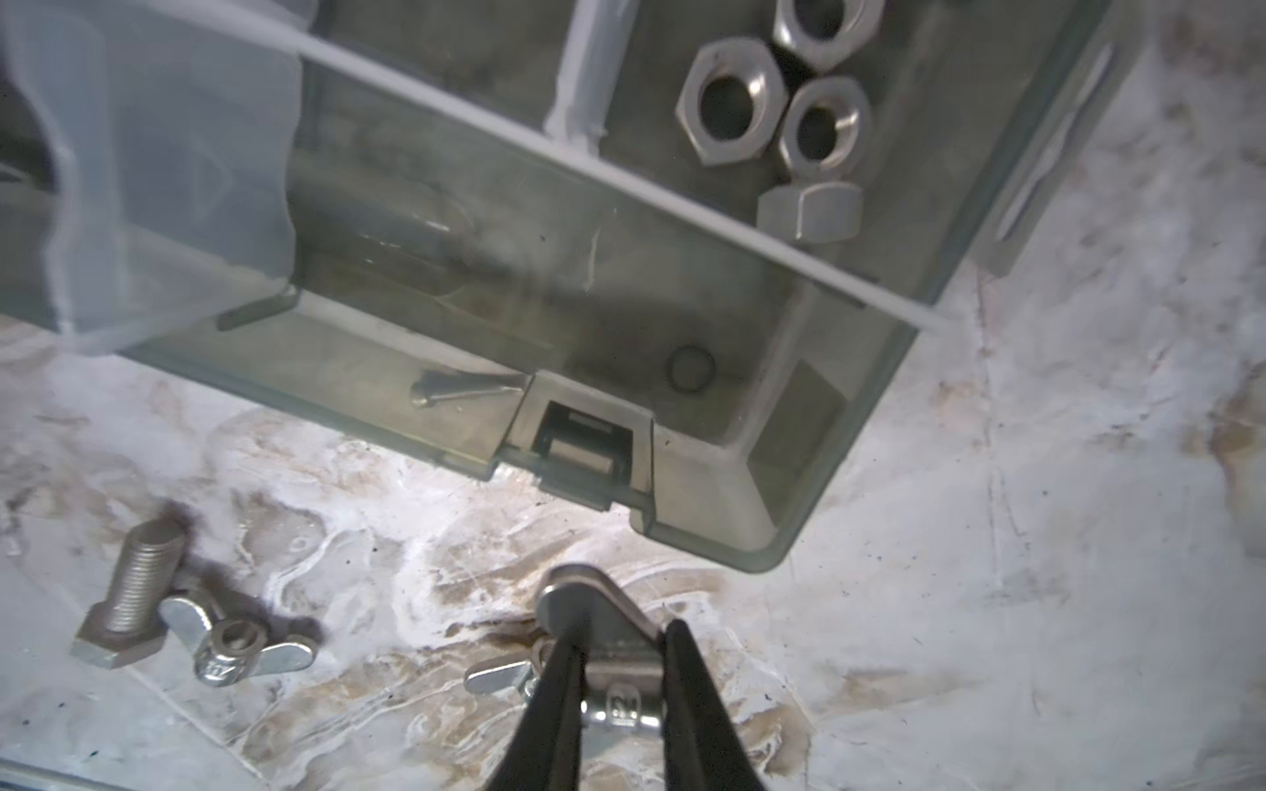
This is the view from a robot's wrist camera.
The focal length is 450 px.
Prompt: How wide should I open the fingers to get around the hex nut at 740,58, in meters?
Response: 0.025

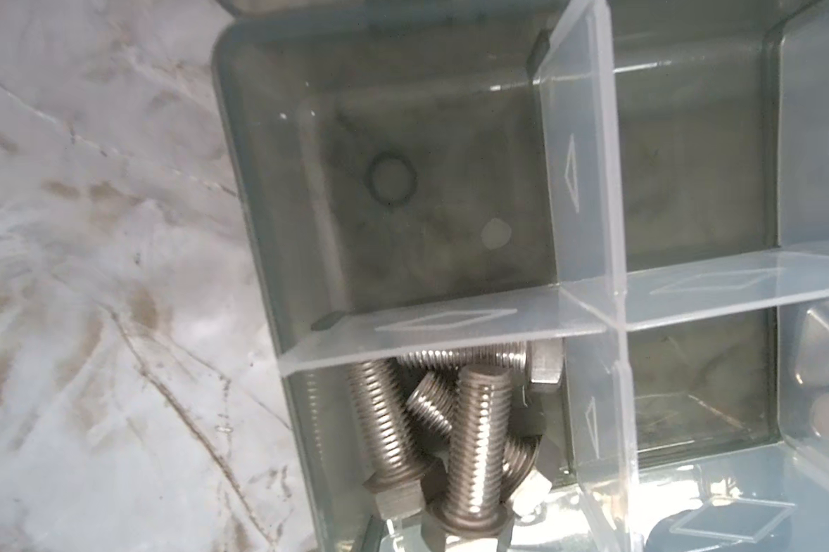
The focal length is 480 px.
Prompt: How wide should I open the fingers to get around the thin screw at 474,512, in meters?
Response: 0.015

